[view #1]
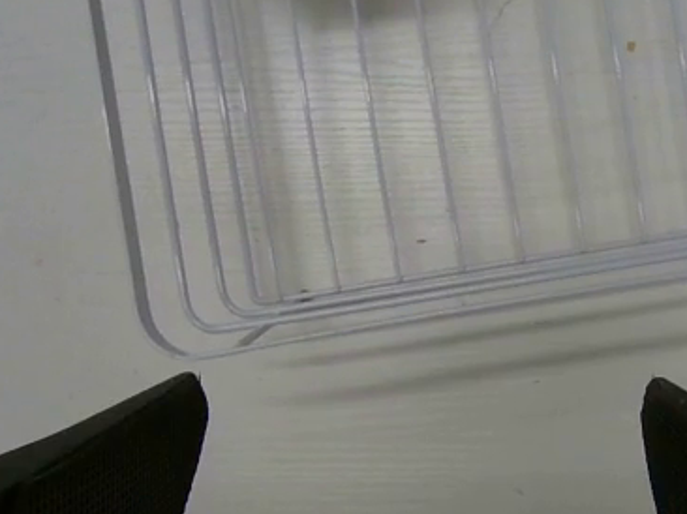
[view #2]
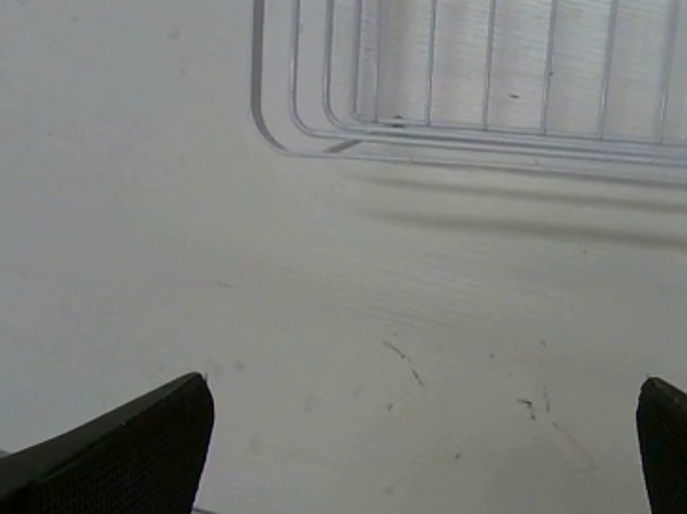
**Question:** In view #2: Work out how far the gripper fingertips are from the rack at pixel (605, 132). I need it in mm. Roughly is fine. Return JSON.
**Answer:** {"value_mm": 287}

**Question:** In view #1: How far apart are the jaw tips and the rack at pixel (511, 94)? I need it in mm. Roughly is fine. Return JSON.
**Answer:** {"value_mm": 262}

